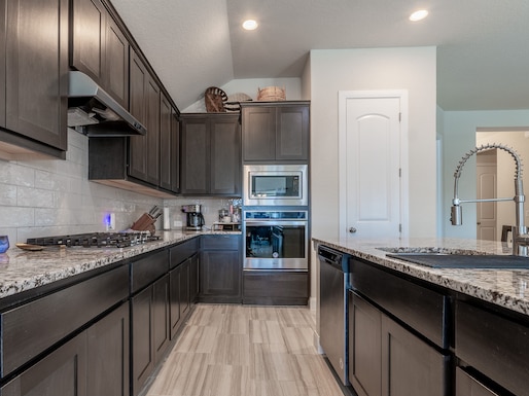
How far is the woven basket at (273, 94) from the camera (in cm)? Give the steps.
Endpoints: (257, 94), (285, 93)
Actual span ≈ 34.1 cm
Span in the image = √((285 - 257)² + (94 - 93)²) = 28 px
Focal length ≈ 300 px
Depth = focal length × actual span / span in the image = 300 × 34.1 / 28 = 365.4 cm
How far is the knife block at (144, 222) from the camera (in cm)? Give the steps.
Endpoints: (130, 227), (155, 227)
Actual span ≈ 24.5 cm
Span in the image = 155 - 130 = 25 px
Depth = focal length × actual span / span in the image = 300 × 24.5 / 25 = 294.0 cm
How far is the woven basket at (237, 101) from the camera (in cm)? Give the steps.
Endpoints: (226, 101), (252, 101)
Actual span ≈ 34.4 cm
Span in the image = 252 - 226 = 26 px
Depth = focal length × actual span / span in the image = 300 × 34.4 / 26 = 396.9 cm
